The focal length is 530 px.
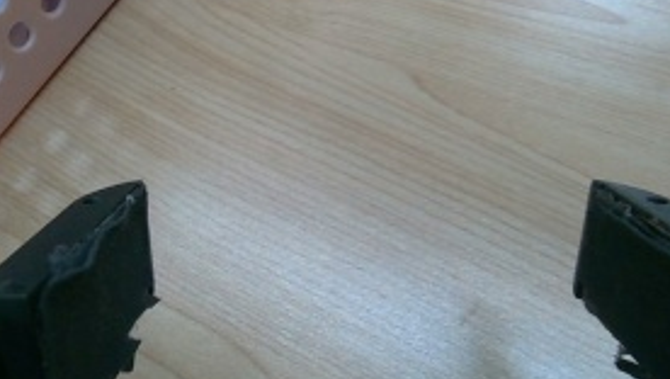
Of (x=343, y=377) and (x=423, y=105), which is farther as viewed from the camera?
(x=423, y=105)

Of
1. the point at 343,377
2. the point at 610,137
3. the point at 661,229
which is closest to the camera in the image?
the point at 661,229

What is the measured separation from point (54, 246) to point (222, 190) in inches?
3.39

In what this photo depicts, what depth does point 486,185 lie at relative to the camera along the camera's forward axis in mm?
155

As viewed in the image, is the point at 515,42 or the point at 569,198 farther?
the point at 515,42

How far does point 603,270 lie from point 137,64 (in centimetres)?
15.4

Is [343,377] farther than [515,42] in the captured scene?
No

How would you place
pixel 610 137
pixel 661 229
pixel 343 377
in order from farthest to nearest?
1. pixel 610 137
2. pixel 343 377
3. pixel 661 229

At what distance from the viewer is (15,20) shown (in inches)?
5.97

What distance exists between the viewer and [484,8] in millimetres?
183

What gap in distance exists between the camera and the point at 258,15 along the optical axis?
0.610 feet

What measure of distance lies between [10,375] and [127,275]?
0.079 feet

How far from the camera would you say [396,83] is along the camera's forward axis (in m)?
0.17

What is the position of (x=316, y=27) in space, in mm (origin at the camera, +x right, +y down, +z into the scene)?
(-6, -56, 182)

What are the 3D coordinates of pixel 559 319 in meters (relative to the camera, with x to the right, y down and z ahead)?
(0.057, 0.033, 0.138)

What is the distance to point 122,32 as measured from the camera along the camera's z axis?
18.5cm

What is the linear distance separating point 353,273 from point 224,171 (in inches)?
1.97

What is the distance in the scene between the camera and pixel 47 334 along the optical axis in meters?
0.06

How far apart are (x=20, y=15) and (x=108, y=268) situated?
0.381ft

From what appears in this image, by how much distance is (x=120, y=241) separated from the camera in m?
0.08

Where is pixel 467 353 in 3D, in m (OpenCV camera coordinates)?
(0.033, 0.041, 0.135)

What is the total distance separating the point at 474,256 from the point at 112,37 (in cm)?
14.3

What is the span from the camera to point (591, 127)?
0.530 ft
